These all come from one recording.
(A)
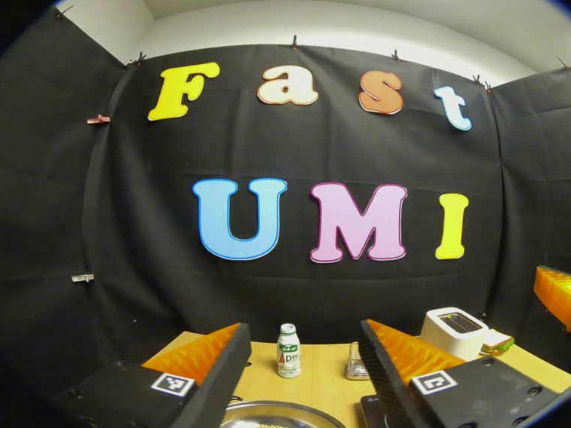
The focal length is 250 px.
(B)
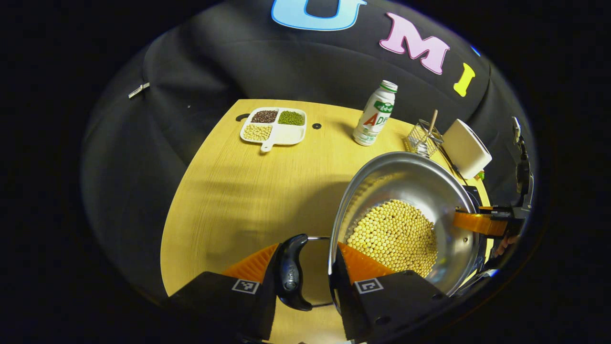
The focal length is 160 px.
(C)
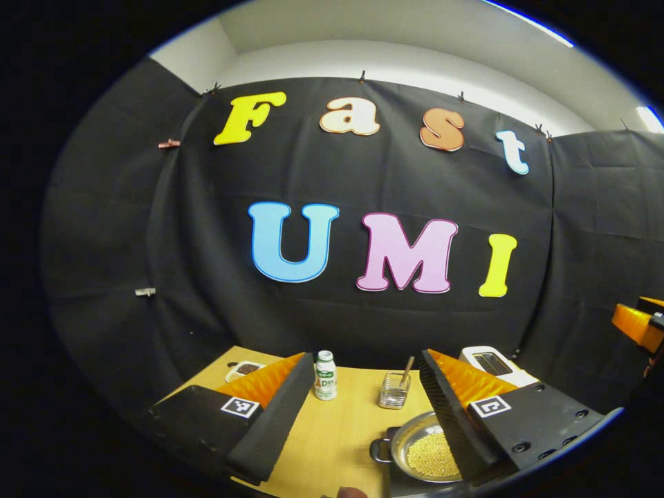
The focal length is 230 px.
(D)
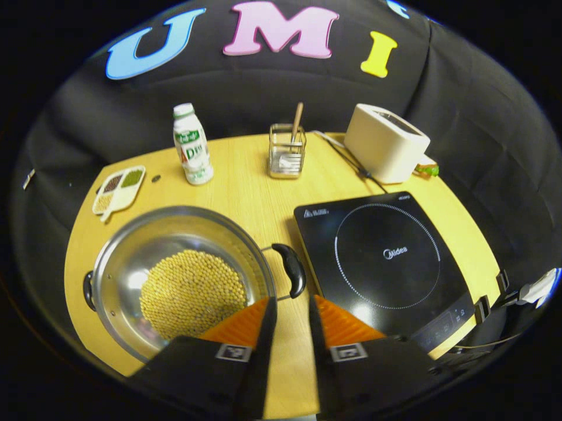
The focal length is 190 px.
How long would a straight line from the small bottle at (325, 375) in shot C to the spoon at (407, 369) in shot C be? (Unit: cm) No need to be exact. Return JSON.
{"result_cm": 24}
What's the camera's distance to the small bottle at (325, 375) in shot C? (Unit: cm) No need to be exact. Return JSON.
{"result_cm": 49}
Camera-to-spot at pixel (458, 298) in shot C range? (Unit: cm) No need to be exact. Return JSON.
{"result_cm": 71}
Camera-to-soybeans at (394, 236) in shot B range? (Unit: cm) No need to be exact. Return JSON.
{"result_cm": 18}
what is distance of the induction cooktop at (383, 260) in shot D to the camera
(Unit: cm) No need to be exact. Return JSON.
{"result_cm": 22}
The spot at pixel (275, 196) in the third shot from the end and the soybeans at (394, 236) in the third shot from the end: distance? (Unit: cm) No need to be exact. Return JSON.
{"result_cm": 21}
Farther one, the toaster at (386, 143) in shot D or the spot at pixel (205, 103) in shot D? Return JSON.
{"result": "spot at pixel (205, 103) in shot D"}
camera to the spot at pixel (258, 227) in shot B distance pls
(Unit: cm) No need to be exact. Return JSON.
{"result_cm": 23}
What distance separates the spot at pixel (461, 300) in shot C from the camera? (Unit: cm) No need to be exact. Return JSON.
{"result_cm": 71}
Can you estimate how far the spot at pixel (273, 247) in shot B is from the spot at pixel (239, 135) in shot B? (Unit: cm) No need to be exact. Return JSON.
{"result_cm": 33}
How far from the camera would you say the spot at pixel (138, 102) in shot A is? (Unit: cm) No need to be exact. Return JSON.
{"result_cm": 88}
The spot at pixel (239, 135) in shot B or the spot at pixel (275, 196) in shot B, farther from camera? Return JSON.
{"result": "spot at pixel (239, 135) in shot B"}
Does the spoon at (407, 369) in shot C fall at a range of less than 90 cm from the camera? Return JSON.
{"result": true}
